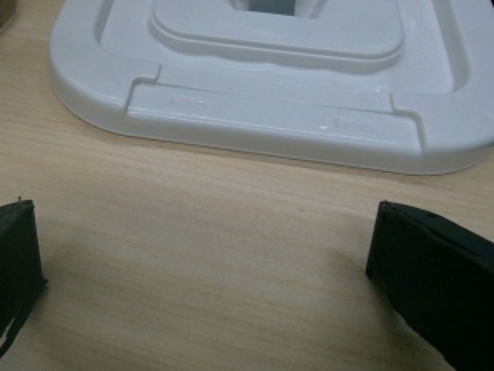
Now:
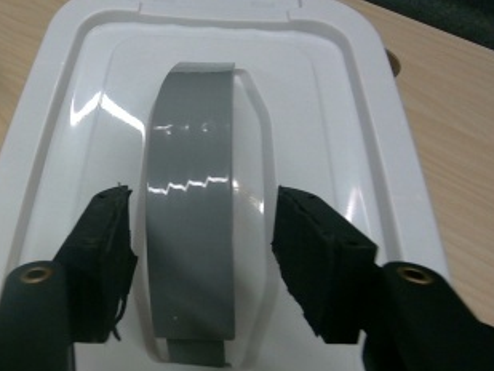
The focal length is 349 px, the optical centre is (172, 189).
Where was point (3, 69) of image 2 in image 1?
out of view
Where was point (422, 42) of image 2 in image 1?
out of view
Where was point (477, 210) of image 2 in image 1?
out of view
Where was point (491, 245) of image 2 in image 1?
out of view
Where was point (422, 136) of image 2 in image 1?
out of view
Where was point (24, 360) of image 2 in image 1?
on the gripper
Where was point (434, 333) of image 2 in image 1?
on the gripper
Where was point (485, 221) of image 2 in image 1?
out of view
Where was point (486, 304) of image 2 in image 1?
out of view
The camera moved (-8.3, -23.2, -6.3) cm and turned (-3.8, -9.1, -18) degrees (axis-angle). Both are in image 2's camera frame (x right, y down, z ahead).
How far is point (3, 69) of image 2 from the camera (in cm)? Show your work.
In image 1: out of view, so can't triangulate
Depth by eye ≈ 34.0 cm
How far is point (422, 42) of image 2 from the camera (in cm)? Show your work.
In image 1: out of view, so can't triangulate
Depth by eye ≈ 35.8 cm
